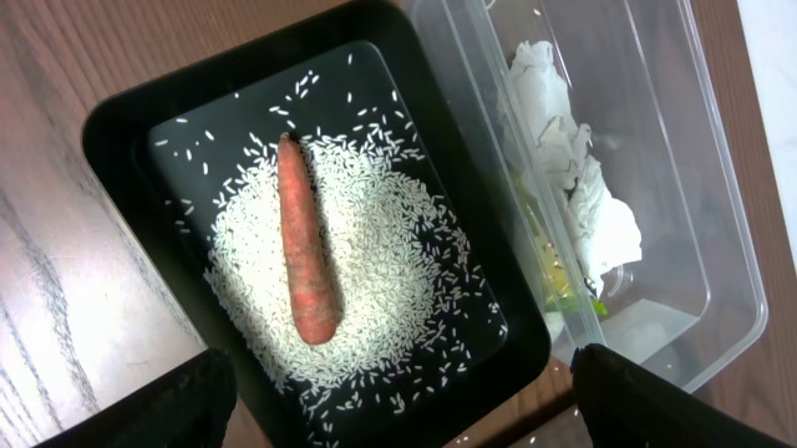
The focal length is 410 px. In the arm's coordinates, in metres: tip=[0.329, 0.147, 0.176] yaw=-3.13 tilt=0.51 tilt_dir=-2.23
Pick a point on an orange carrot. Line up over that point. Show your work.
Orange carrot: pixel (314, 309)
Spot straight below the gripper: (313, 264)
Offset right in the image ~ 0.001 m
Offset up in the image ~ -0.028 m
Image right, in the arm's axes = (cos(yaw), sin(yaw)) = (cos(-3.13), sin(-3.13)) = (-1.000, -0.012)
Image up, in the arm's axes = (-sin(yaw), cos(yaw)) = (0.012, -1.000)
Move = offset right * image right + offset up * image up = 0.001 * (-1.000, -0.012) + (-0.028) * (0.012, -1.000) = (-0.001, 0.028) m
Target = tip + move = (0.329, 0.147) + (-0.001, 0.028) = (0.328, 0.175) m
Length of the move = sqrt((-0.001)**2 + 0.028**2) = 0.028 m
Lined up before the move (within 0.02 m)? 0.028 >= 0.02, so no
